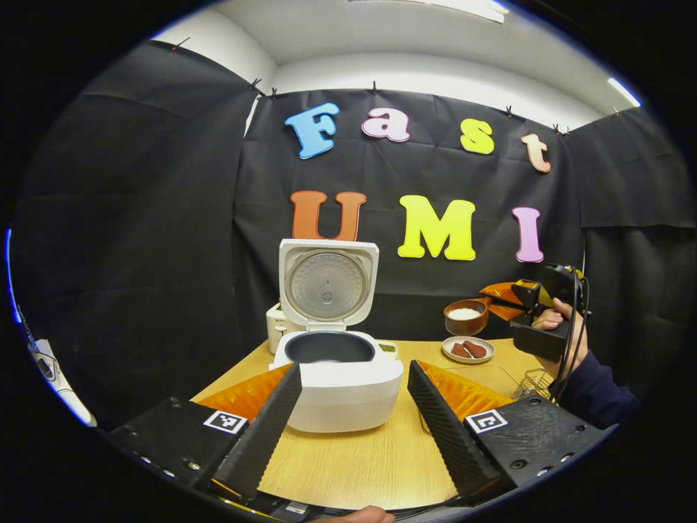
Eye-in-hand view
Query: What's the additional depth of the point at (x=475, y=356) compared with the point at (x=312, y=307)?
(A) 6 centimeters
(B) 4 centimeters
(C) 16 centimeters
(D) 10 centimeters
Result: (D) 10 centimeters
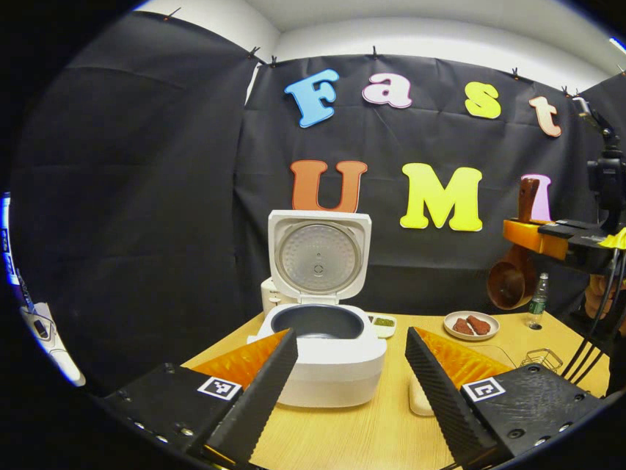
Query: What's the additional depth of the small dish at (x=381, y=322) compared with the white rice cooker at (x=326, y=363)?
(A) 315 centimeters
(B) 83 centimeters
(C) 161 centimeters
(D) 42 centimeters
Result: (D) 42 centimeters
